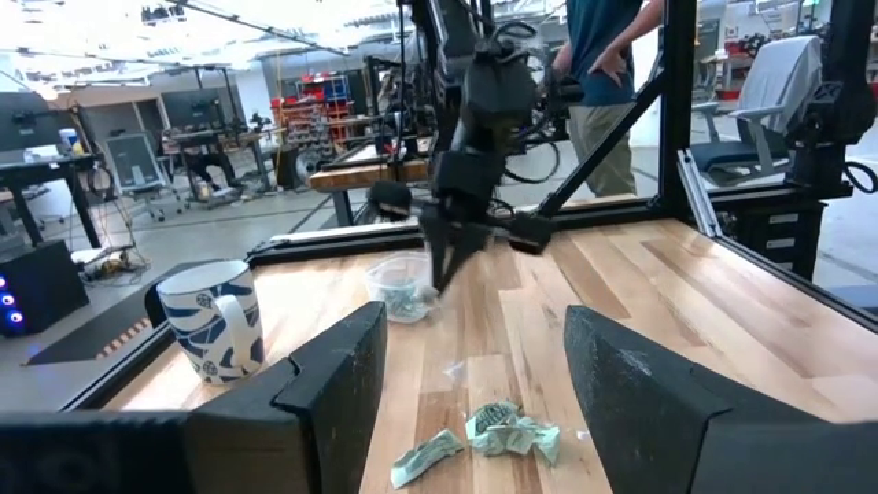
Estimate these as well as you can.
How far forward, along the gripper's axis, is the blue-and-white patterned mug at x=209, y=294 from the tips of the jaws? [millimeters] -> 268
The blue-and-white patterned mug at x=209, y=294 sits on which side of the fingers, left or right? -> left
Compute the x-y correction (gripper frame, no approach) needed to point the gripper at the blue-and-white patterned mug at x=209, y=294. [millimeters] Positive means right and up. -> -224, -119
